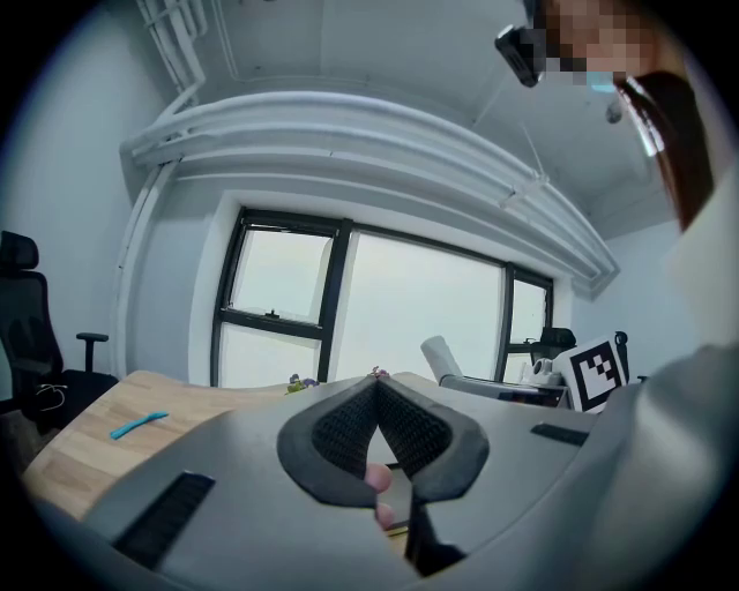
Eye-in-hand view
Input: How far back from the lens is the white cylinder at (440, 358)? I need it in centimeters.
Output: 18.3 centimeters, roughly.
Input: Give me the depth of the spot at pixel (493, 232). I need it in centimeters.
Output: That's 118.4 centimeters.
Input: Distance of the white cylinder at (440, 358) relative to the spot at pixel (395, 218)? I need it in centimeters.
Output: Looks like 116.0 centimeters.
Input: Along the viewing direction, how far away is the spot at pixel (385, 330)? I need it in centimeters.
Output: Close to 133.9 centimeters.
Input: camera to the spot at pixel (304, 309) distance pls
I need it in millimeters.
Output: Approximately 1264 millimeters.
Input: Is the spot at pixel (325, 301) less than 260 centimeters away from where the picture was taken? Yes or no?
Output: Yes
